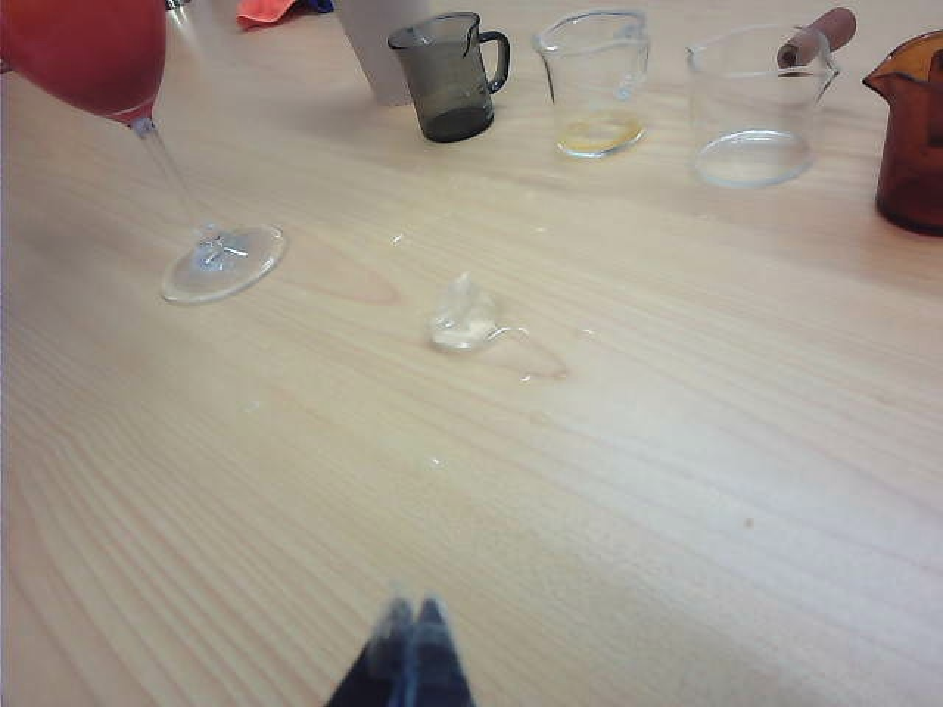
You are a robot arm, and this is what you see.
(1) Would the hand remain short of the cup at pixel (594, 52) following a 19 inches forward move along its axis? Reply YES or NO.
Solution: NO
(2) to point at the cup at pixel (594, 52) how must the gripper move in left right and up down
[inches] Digits only. Positive means right and down.
Solution: (+2.5, -1.2)
